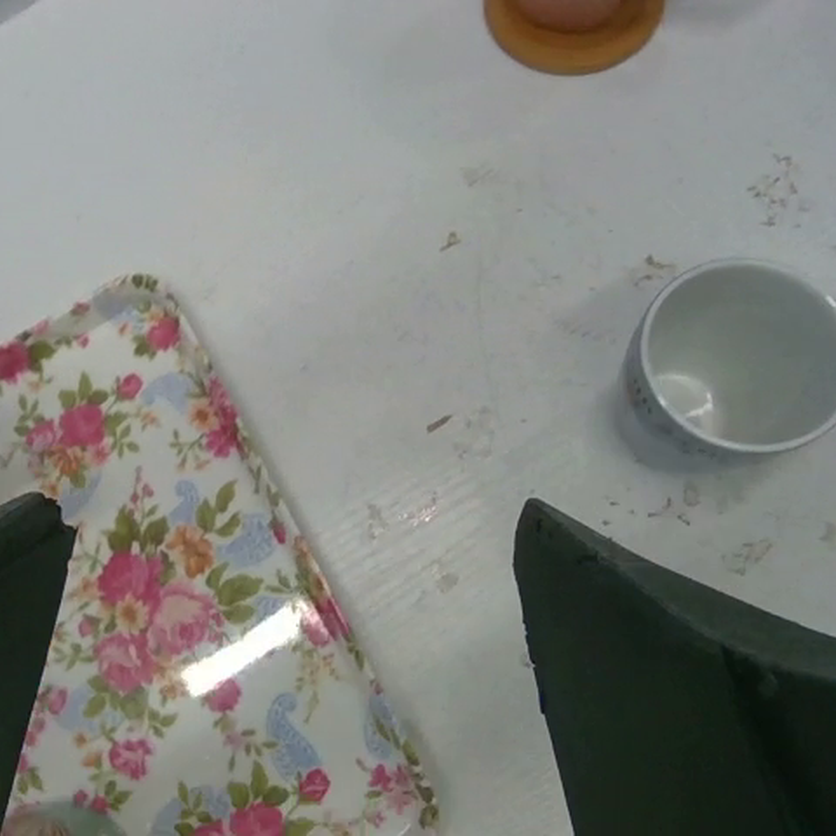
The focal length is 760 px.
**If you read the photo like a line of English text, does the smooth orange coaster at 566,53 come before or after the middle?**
After

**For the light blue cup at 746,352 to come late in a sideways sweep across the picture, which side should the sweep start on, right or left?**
Left

